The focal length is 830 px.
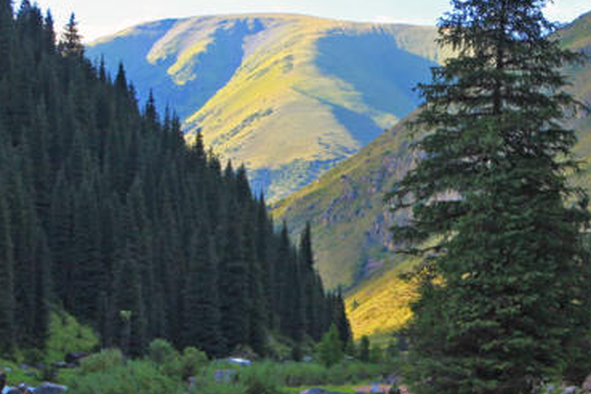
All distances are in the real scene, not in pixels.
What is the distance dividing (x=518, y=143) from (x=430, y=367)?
769cm

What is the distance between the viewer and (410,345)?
26.5 metres

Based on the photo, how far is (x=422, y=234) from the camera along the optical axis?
2723 cm

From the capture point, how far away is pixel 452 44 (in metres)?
27.4

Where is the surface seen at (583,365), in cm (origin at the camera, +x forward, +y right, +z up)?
(3490, 1264, -735)

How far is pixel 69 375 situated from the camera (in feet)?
163

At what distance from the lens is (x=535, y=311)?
2420cm

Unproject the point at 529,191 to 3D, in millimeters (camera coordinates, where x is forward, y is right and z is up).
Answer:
(25989, 7416, 170)

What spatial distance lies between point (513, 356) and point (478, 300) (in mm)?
1994

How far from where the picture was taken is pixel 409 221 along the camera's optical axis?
2878 centimetres

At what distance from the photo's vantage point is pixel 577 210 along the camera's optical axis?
25639 mm

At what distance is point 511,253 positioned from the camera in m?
24.3

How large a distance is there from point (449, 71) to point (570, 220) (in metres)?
6.13

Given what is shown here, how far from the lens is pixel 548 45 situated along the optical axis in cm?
2671

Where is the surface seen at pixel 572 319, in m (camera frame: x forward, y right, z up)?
(24.80, 8.57, -3.76)
